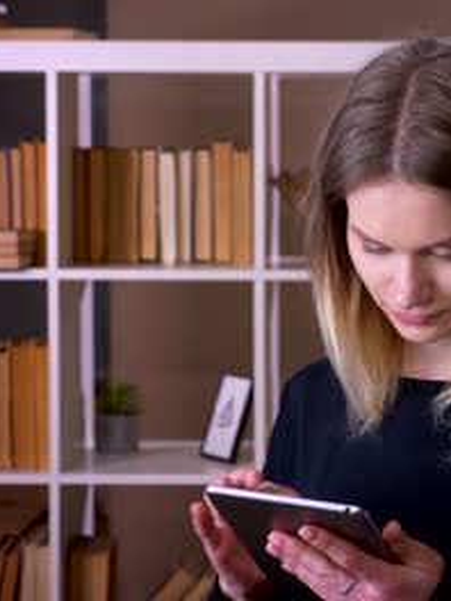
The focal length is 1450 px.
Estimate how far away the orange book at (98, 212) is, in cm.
323.8
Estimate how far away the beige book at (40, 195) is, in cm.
318.2
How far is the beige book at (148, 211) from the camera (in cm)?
323.6
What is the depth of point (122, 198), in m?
3.24
